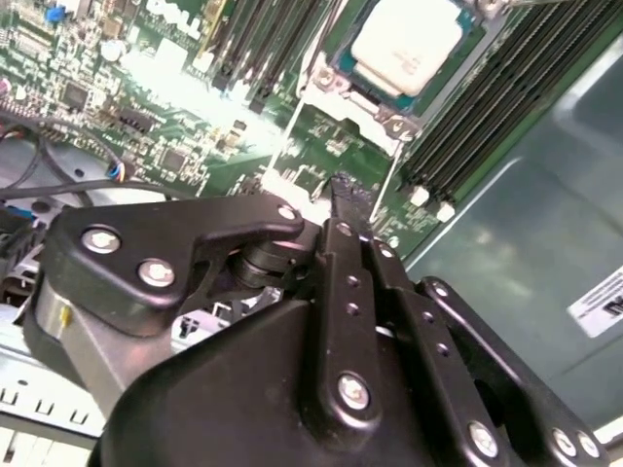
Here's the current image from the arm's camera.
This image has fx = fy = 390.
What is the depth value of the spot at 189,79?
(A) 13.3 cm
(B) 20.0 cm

(B) 20.0 cm

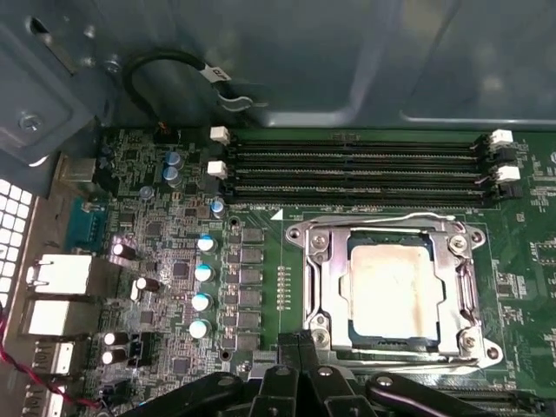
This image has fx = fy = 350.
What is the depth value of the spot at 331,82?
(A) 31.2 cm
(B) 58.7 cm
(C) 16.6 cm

(C) 16.6 cm

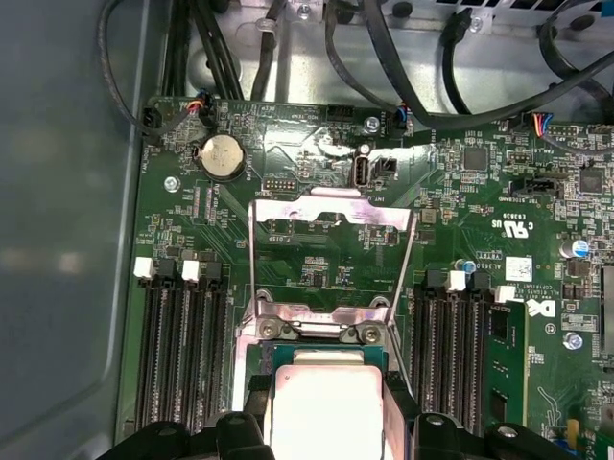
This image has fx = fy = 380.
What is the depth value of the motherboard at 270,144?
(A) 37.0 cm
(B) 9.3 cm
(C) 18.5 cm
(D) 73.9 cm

(C) 18.5 cm

